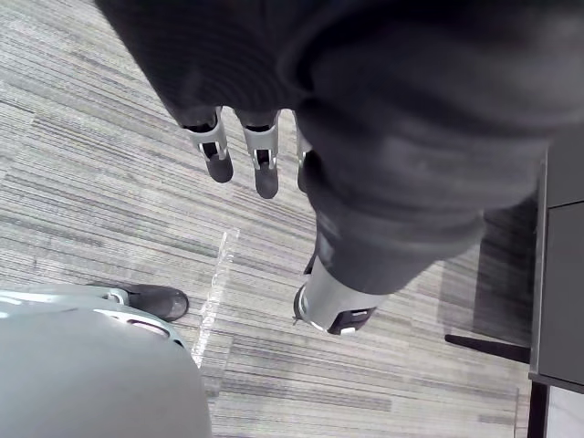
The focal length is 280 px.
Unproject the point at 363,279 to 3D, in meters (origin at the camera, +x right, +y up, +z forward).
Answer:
(0.025, -0.020, 0.106)

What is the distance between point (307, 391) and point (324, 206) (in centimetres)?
71.2

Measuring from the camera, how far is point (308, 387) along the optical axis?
67.3cm

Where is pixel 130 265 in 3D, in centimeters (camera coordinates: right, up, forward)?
(-33.8, -7.5, 55.3)

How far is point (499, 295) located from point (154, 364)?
1.12 meters

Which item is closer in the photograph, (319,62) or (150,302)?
(319,62)

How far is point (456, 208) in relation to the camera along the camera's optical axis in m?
0.07

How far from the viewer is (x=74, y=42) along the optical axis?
54.9 centimetres

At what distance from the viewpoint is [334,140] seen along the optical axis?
0.07 metres

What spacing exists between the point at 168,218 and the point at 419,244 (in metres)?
0.59

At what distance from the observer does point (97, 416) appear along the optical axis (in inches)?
6.09

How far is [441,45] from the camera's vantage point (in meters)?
0.05

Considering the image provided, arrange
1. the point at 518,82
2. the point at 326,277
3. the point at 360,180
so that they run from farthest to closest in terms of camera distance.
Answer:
the point at 326,277 → the point at 360,180 → the point at 518,82

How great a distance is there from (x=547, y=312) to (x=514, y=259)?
481mm

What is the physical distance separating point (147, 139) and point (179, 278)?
0.30 metres

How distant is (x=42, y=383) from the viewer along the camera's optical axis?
154 mm

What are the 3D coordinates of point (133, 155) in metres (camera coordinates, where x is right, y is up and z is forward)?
(-0.343, 0.149, 0.570)

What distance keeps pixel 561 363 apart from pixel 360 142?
0.78 metres

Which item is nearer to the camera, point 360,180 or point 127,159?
point 360,180

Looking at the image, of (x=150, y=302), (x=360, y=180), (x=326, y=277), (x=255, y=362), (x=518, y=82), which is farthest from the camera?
(x=255, y=362)

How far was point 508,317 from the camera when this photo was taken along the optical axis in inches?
38.51

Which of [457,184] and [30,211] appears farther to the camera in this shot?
[30,211]

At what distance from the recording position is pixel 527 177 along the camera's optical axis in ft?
0.21
